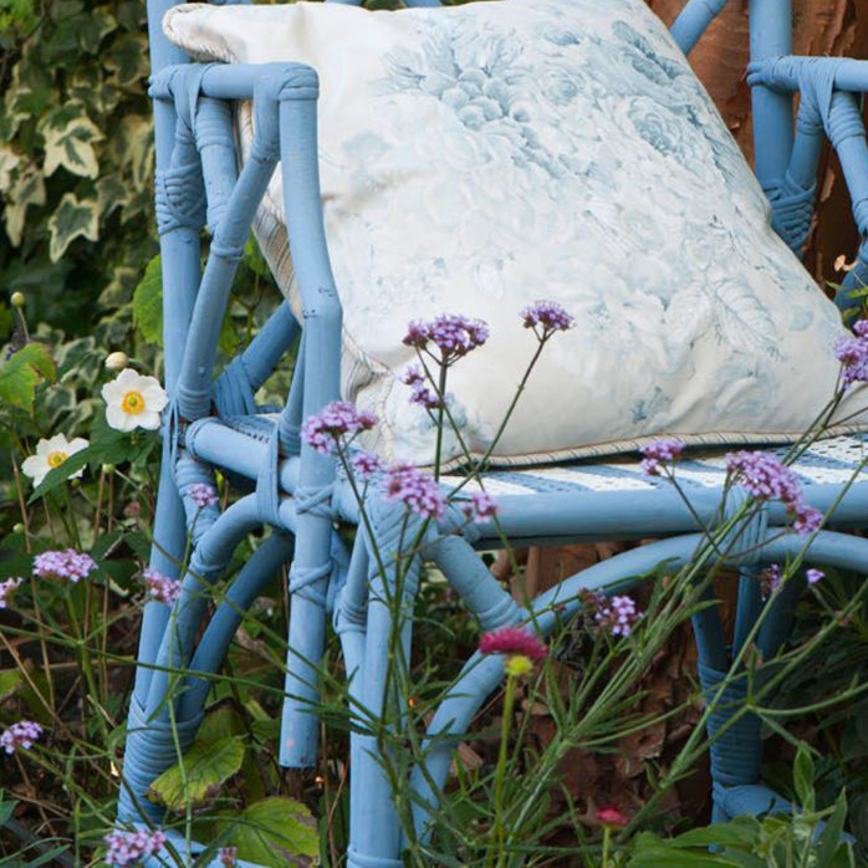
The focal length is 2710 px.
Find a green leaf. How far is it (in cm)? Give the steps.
Position in the image: (199, 772)
Opposite edges: (156, 800), (245, 741)
Apparent size = sqrt((245 - 156)^2 + (800 - 741)^2) = 107 px
True size ≈ 8.6 cm
Distance = focal length * true size / apparent size = 2710 * 8.6 / 107 = 217.8 cm
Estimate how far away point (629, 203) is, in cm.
210.3
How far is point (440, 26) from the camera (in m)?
2.170
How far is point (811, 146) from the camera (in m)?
2.409
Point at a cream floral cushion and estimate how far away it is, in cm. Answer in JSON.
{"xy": [547, 219], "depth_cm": 205.7}
